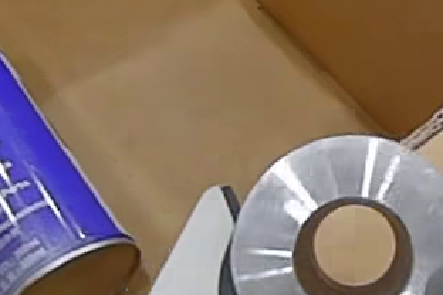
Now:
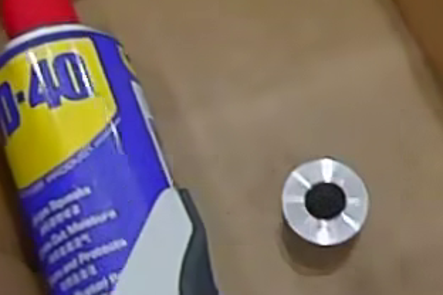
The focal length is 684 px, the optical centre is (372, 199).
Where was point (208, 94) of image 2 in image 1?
[73, 70]
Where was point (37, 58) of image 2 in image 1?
out of view
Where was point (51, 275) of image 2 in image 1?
out of view
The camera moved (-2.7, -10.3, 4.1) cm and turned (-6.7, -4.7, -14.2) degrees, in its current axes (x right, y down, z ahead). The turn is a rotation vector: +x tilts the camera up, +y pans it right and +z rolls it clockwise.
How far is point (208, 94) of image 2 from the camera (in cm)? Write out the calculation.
Match in image 1: (73, 70)
Lens distortion: small
With the camera's turn undone = (73, 70) rotated by (6.7, 4.7, 14.2) degrees = (178, -73)
Disparity in y = -73 - 94 = -167 px
Pixels from centre = -73 - 199 = -272 px
Depth = (focal length * move down - pixels from centre * move ahead) / disparity = (684 * (-10.3) - (-272) * 4.1) / (-167) = (-7045.2 - (-1115.2)) / (-167) = -5930 / (-167) = 35.5 cm
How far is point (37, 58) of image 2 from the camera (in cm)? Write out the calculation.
Match in image 1: out of view, so can't triangulate
Depth by eye ≈ 28.1 cm
